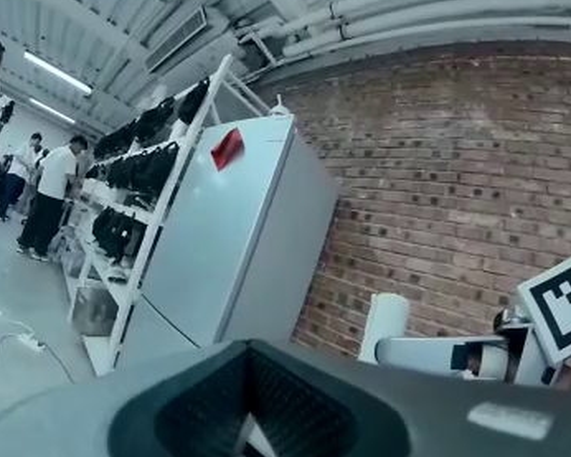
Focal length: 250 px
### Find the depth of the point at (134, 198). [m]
Its depth is about 1.302 m.

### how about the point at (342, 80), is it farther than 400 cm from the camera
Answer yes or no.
no

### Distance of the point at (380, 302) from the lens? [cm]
Roughly 23.7 cm from the viewpoint.

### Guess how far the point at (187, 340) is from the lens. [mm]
About 748 mm.

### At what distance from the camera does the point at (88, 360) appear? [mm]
1133 mm or so.

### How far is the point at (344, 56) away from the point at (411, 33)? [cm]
My estimate is 57.5 cm.

